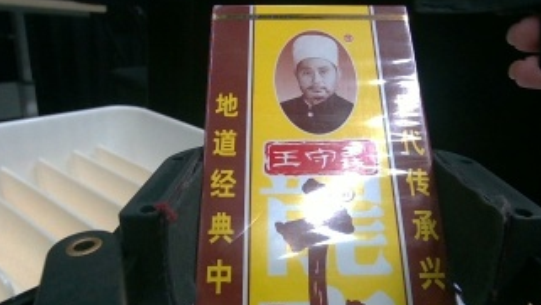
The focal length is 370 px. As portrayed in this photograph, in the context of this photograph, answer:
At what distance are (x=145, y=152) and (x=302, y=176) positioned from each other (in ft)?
0.958

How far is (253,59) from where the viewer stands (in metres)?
0.095

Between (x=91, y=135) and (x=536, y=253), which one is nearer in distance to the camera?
(x=536, y=253)

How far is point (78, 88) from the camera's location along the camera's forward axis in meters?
2.289

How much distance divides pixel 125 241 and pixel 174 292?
1.3cm

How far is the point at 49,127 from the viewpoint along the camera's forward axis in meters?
0.301

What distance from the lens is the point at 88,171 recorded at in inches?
11.82

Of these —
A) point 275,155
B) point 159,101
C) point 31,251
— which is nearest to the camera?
point 275,155

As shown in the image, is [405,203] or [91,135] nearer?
[405,203]

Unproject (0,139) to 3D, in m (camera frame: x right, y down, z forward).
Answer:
(-0.197, -0.010, 0.273)

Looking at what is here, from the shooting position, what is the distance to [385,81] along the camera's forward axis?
92mm

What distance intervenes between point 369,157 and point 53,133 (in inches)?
11.73

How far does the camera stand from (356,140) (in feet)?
0.279

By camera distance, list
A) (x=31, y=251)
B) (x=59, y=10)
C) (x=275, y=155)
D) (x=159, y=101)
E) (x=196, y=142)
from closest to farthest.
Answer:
(x=275, y=155)
(x=31, y=251)
(x=196, y=142)
(x=59, y=10)
(x=159, y=101)

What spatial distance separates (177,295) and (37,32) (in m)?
2.399

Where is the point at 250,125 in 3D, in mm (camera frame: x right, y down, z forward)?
(-5, -6, 87)

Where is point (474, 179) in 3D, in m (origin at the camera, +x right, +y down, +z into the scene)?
(0.041, 0.005, 0.072)

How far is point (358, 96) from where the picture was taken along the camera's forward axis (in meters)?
0.090

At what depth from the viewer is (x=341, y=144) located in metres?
0.085

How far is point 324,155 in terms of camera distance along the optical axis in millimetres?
84

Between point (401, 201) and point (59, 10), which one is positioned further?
point (59, 10)

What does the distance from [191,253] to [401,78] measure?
0.065m
